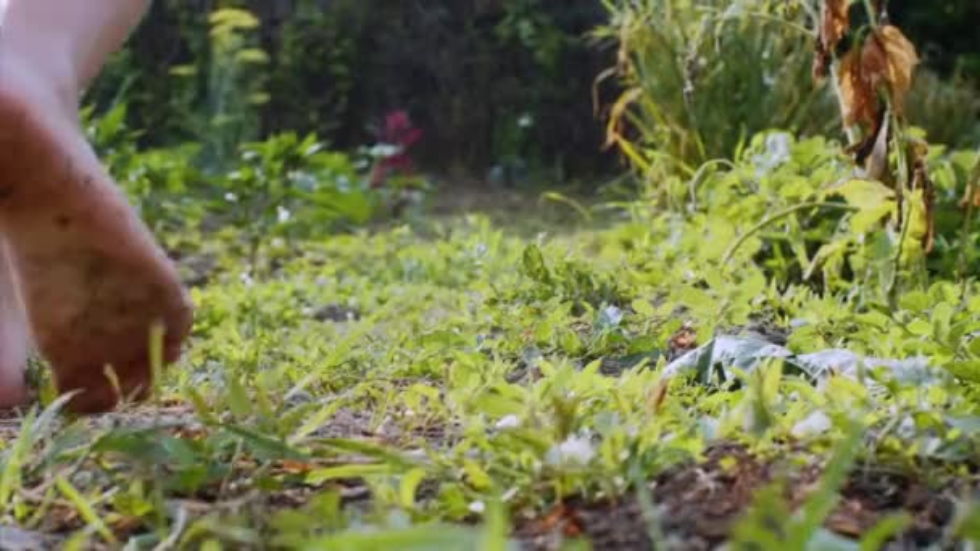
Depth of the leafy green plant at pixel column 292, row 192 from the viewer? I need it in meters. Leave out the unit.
3.711
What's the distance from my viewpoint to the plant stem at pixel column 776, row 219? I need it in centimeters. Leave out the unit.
259.8
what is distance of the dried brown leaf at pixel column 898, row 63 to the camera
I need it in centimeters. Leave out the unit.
231.7
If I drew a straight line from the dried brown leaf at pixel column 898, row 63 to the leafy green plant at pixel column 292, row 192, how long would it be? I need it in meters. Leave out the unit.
1.624
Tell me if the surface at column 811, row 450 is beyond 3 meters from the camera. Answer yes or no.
No
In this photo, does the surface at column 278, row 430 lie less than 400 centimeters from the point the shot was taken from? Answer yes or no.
Yes
